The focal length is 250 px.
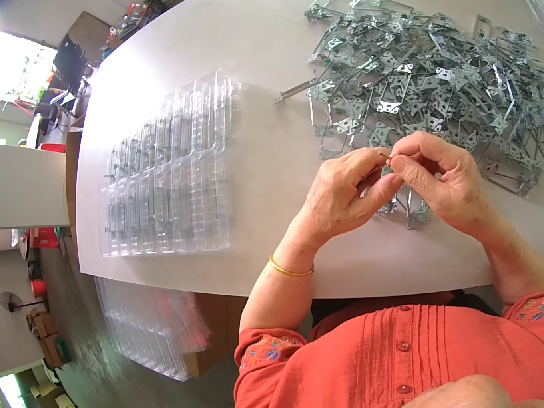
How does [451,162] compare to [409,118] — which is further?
[409,118]

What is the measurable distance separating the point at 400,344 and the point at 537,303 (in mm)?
217

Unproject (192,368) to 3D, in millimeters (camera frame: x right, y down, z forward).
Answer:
(-347, 638, 781)

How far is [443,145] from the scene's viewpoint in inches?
7.24

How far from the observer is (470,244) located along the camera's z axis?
287 millimetres

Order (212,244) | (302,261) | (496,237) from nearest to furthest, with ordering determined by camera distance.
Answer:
1. (496,237)
2. (302,261)
3. (212,244)

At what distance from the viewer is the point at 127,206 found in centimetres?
51.9

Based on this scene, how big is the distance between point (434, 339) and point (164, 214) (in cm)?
49.5

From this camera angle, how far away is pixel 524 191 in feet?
0.780

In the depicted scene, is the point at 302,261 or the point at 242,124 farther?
the point at 242,124

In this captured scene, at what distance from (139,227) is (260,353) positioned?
385 millimetres

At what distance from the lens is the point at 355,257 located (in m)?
0.360

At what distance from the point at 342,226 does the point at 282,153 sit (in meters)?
0.194

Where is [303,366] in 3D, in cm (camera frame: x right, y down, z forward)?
(3.1, 19.5, 24.7)

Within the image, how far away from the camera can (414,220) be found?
0.308 meters

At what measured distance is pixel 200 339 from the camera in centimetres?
67.8

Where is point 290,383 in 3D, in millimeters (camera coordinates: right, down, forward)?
(13, 204, 225)

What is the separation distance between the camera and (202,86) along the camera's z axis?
1.474 ft

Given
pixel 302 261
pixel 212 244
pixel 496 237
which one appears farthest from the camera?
pixel 212 244

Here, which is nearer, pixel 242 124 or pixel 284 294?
pixel 284 294

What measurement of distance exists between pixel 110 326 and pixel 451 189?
1.126 metres

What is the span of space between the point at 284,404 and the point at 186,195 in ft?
1.245

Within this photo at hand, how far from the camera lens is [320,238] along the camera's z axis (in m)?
0.287
